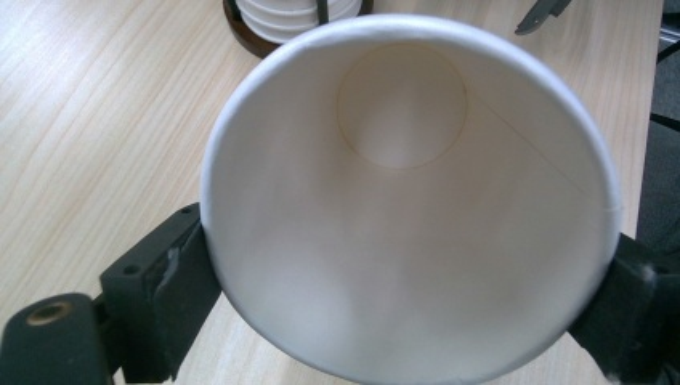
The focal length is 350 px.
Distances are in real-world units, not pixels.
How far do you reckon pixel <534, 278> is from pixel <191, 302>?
0.078 m
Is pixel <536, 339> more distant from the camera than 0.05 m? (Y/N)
Y
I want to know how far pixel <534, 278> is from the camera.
0.082 m
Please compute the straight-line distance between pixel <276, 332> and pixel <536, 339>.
0.060 m
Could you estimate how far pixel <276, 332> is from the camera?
0.085 m
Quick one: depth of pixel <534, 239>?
0.083 m
